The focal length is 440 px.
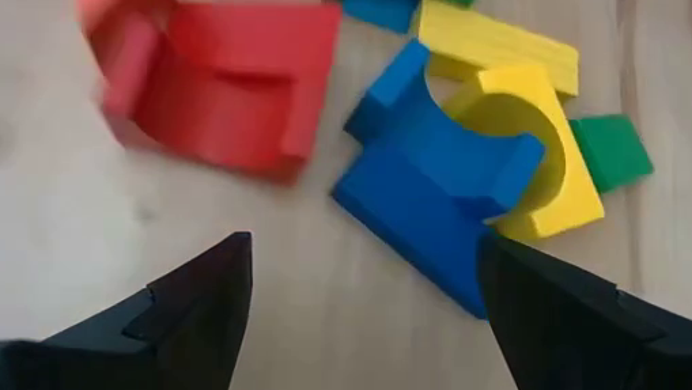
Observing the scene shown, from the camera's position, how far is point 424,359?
151mm

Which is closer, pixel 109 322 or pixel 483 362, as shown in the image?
pixel 109 322

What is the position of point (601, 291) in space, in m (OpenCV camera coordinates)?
(0.042, 0.016, 0.075)

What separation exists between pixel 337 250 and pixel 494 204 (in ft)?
0.173

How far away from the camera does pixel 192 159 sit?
0.467 ft

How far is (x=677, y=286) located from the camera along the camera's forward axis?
0.626 ft

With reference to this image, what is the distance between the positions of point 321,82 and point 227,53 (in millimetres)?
33

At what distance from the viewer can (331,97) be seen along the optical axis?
16.3 centimetres

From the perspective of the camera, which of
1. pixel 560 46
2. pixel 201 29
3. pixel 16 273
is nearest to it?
pixel 16 273

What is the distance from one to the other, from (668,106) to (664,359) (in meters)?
0.205

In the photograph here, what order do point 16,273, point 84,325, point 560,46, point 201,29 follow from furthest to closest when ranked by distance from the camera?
point 560,46, point 201,29, point 16,273, point 84,325

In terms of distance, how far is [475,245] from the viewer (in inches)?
5.82

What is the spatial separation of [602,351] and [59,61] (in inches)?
6.40

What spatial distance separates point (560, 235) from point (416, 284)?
6.6 cm

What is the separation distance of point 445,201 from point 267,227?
0.060 meters

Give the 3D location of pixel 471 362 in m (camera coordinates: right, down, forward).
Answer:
(0.043, 0.058, 0.155)

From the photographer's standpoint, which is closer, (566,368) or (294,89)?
(566,368)

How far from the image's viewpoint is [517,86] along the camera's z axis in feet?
0.499

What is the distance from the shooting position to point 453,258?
5.74 inches

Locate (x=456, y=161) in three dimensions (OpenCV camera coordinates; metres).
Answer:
(0.037, -0.012, 0.153)

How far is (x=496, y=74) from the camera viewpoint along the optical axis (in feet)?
0.495

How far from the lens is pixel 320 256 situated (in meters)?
0.148

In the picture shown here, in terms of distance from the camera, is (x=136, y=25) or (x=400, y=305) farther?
(x=400, y=305)
